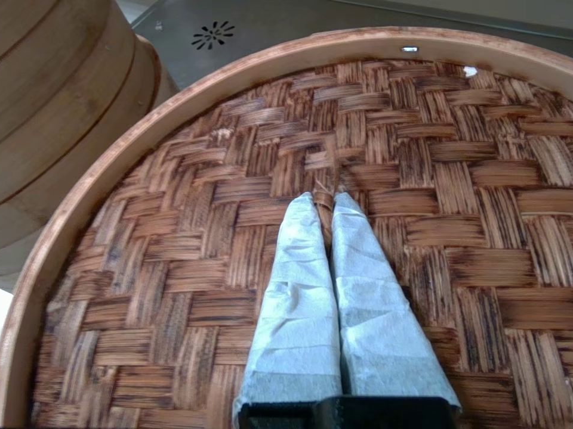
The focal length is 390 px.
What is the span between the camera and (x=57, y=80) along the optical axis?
0.249 meters

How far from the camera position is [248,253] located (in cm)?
15.1

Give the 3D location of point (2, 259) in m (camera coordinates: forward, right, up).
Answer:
(0.284, -0.209, -0.033)

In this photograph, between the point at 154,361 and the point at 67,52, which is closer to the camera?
the point at 154,361

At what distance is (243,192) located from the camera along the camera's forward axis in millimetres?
171

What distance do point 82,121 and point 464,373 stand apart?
0.275 meters

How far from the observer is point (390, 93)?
0.186 metres

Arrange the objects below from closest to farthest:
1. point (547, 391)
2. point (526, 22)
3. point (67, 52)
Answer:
point (547, 391) → point (67, 52) → point (526, 22)

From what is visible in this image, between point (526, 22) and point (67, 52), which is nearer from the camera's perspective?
point (67, 52)

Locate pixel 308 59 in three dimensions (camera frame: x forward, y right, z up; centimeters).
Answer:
(21.4, 1.2, 8.6)

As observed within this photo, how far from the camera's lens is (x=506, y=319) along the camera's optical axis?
11.3 cm

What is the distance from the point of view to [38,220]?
276 mm

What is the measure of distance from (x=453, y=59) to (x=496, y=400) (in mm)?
156

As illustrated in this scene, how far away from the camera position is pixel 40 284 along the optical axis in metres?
0.177

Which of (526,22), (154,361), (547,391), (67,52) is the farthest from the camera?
(526,22)

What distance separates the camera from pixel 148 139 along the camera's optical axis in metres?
0.211

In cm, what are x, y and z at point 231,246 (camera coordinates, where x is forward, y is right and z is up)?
(15.5, -2.2, -1.3)

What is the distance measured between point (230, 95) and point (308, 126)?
0.060 m

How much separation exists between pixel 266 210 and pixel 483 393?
0.322ft

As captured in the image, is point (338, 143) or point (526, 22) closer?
point (338, 143)

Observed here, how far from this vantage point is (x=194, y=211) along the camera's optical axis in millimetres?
173

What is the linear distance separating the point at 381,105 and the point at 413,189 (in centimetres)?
5.4

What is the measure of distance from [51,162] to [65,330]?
14.6 centimetres
